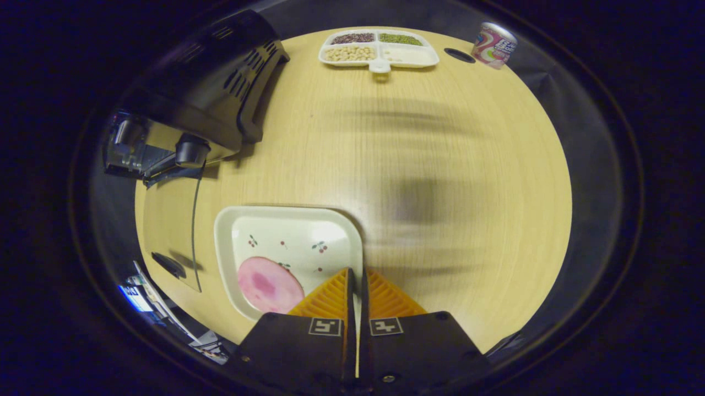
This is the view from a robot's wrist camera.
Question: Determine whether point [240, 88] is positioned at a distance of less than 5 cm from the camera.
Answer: nope

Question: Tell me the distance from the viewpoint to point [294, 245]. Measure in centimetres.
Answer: 15.0 cm

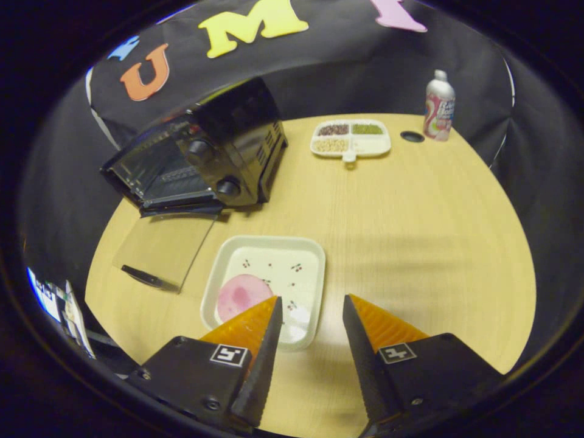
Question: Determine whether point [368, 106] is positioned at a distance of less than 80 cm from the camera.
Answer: yep

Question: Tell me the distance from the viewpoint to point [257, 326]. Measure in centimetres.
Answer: 9.8 cm

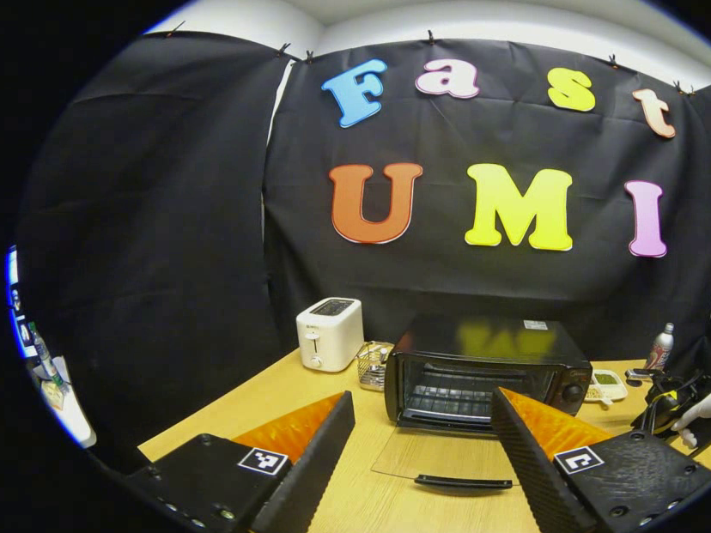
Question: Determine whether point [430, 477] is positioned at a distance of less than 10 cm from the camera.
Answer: nope

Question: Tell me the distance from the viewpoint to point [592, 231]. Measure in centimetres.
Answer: 58.5 cm

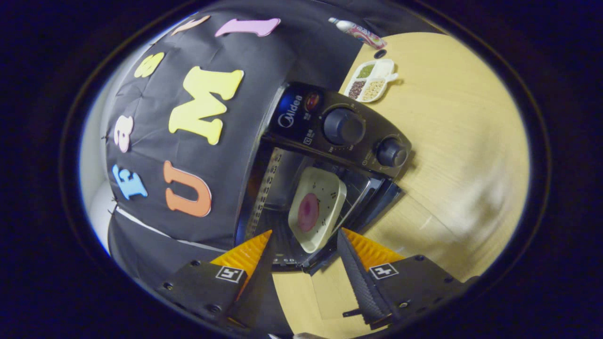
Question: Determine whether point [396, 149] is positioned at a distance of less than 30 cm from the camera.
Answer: yep

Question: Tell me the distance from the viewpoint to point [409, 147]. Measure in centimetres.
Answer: 16.2 cm

